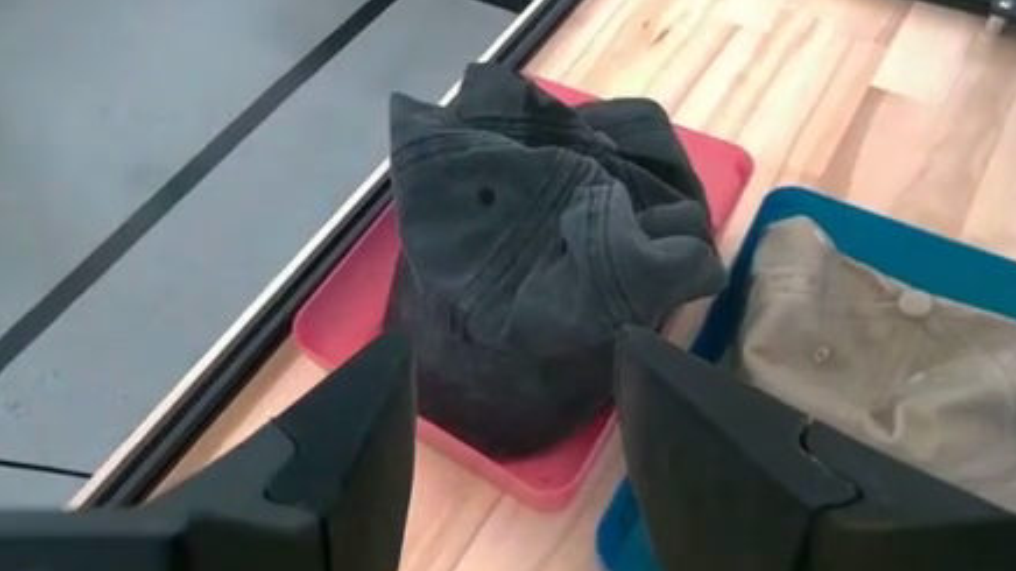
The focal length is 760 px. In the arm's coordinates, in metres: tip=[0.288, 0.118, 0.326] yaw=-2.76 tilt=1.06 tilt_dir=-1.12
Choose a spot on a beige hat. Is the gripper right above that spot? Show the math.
Beige hat: at (975, 392)
Spot straight below the gripper: below the image
Error right in the image ≈ 0.199 m
Error up in the image ≈ 0.109 m
Image right, in the arm's axes = (cos(yaw), sin(yaw)) = (cos(-2.76), sin(-2.76)) = (-0.928, -0.372)
Image up, in the arm's axes = (-sin(yaw), cos(yaw)) = (0.372, -0.928)
Move = error right × image right + error up × image up = 0.199 × (-0.928, -0.372) + 0.109 × (0.372, -0.928) = (-0.144, -0.175) m
Goal = tip + move = (0.288, 0.118) + (-0.144, -0.175) = (0.144, -0.057) m
Length of the move = √((-0.144)² + (-0.175)²) = 0.227 m
Lined up (within 0.02 m)? 0.227 ≥ 0.02, so no
